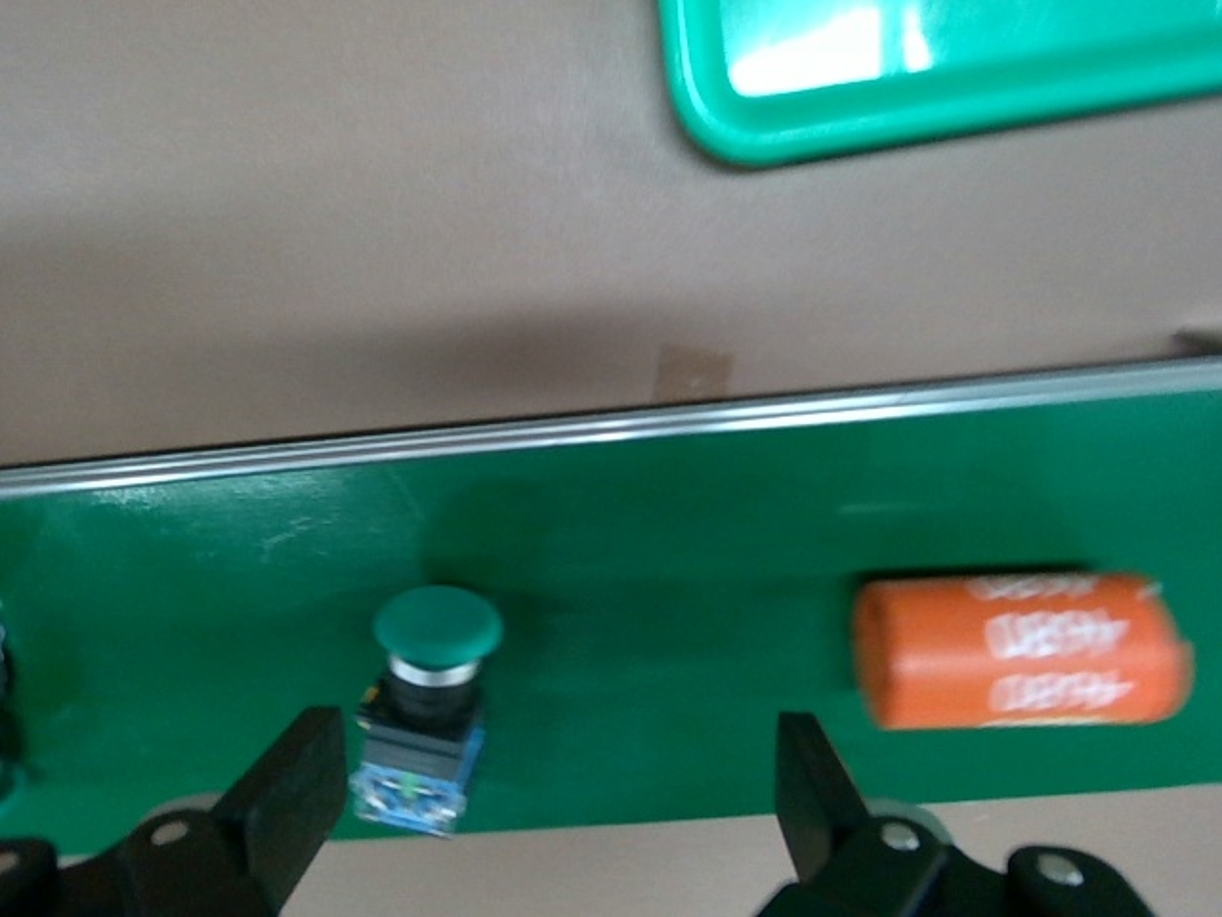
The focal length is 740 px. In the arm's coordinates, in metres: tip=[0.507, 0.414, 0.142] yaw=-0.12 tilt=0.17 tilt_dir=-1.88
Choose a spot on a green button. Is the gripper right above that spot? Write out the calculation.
Green button: pixel (434, 625)
Where the gripper would land: (588, 575)
Offset right in the picture ≈ -0.049 m
Offset up in the picture ≈ -0.012 m
Picture right, in the arm's axes = (cos(yaw), sin(yaw)) = (cos(-0.12), sin(-0.12)) = (0.993, -0.120)
Picture up, in the arm's axes = (-sin(yaw), cos(yaw)) = (0.120, 0.993)
Move = offset right × picture right + offset up × picture up = -0.049 × (0.993, -0.120) + (-0.012) × (0.120, 0.993) = (-0.050, -0.006) m
Target = tip + move = (0.507, 0.414) + (-0.050, -0.006) = (0.457, 0.408) m
Length of the move = √((-0.050)² + (-0.006)²) = 0.050 m
Lined up (within 0.02 m)? 0.050 ≥ 0.02, so no
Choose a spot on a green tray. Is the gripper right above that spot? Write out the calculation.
Green tray: pixel (778, 81)
Where the gripper would land: (588, 575)
Offset right in the picture ≈ 0.065 m
Offset up in the picture ≈ 0.158 m
Picture right, in the arm's axes = (cos(yaw), sin(yaw)) = (cos(-0.12), sin(-0.12)) = (0.993, -0.120)
Picture up, in the arm's axes = (-sin(yaw), cos(yaw)) = (0.120, 0.993)
Move = offset right × picture right + offset up × picture up = 0.065 × (0.993, -0.120) + 0.158 × (0.120, 0.993) = (0.084, 0.149) m
Target = tip + move = (0.507, 0.414) + (0.084, 0.149) = (0.591, 0.563) m
Length of the move = √(0.084² + 0.149²) = 0.171 m
Lined up (within 0.02 m)? 0.171 ≥ 0.02, so no
